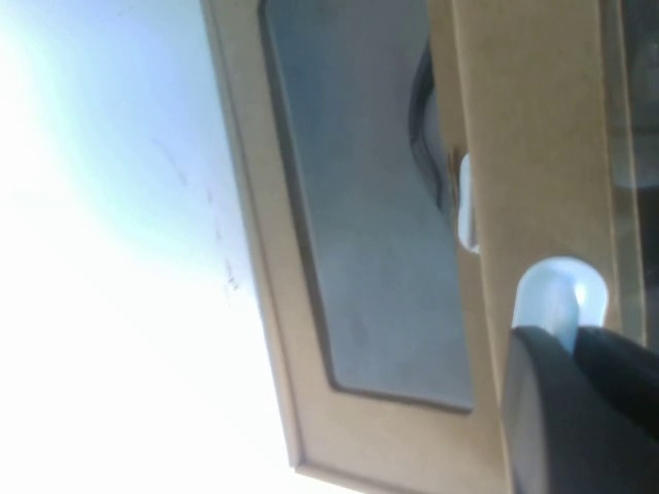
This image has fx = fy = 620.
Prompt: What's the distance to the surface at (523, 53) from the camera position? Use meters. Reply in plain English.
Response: The surface at (523, 53) appears at a camera distance of 0.111 m.

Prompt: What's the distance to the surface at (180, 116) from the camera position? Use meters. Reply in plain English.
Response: The surface at (180, 116) appears at a camera distance of 0.272 m.

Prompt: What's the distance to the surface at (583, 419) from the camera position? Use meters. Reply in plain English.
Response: The surface at (583, 419) appears at a camera distance of 0.081 m.

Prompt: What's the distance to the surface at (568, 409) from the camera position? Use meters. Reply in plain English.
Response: The surface at (568, 409) appears at a camera distance of 0.084 m.

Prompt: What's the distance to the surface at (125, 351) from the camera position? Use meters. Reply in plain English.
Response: The surface at (125, 351) appears at a camera distance of 0.251 m.

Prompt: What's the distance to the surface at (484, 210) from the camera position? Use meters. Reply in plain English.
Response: The surface at (484, 210) appears at a camera distance of 0.124 m.

